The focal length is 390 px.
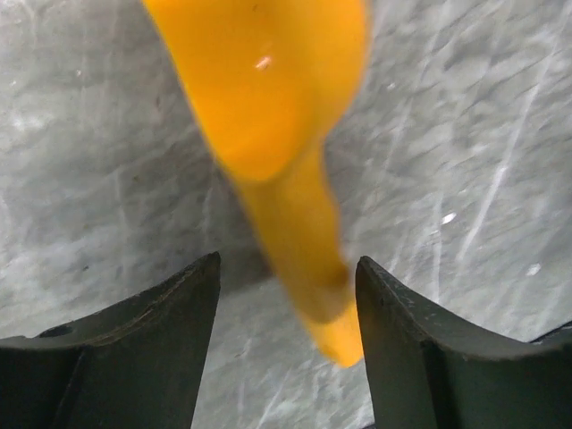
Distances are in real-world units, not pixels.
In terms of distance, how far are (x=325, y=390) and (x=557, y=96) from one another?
0.668ft

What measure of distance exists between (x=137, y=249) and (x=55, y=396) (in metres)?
0.087

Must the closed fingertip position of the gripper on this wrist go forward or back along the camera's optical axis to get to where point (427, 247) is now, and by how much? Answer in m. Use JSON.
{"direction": "forward", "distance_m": 0.053}

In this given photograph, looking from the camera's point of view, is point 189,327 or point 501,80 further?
point 501,80

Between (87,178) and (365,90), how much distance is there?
0.106 m

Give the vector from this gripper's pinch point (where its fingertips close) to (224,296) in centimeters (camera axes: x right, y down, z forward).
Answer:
(-2.5, 1.6, 1.2)

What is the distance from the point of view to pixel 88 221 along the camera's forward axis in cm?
12.9

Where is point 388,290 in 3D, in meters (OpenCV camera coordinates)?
(0.027, 0.020, 0.102)

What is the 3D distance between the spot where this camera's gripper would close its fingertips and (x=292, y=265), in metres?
0.005

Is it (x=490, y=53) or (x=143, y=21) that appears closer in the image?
(x=143, y=21)

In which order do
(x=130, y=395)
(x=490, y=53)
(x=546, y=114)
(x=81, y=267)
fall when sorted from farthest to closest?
(x=546, y=114) > (x=490, y=53) > (x=81, y=267) > (x=130, y=395)

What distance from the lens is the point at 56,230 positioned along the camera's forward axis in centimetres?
12.6

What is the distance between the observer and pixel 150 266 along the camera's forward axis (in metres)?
0.144

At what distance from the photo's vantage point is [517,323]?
0.893 ft

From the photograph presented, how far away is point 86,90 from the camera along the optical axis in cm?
11.6

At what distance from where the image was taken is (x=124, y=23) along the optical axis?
4.47 inches

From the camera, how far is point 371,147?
0.539 ft

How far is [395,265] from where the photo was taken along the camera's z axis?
197 millimetres

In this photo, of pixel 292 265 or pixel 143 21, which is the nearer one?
pixel 143 21

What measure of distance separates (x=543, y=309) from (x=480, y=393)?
29.3 cm

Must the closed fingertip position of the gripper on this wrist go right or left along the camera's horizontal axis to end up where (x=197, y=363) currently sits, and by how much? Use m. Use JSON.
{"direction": "left", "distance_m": 0.027}

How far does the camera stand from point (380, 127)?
0.533ft

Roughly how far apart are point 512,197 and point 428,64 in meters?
0.105

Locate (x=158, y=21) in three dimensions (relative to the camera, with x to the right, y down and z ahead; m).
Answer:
(-0.036, -0.055, 0.111)

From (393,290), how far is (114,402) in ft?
0.228

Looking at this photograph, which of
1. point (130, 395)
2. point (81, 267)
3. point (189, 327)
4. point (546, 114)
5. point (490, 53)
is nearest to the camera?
point (130, 395)

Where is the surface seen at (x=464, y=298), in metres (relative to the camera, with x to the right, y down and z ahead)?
(0.111, 0.052, 0.234)
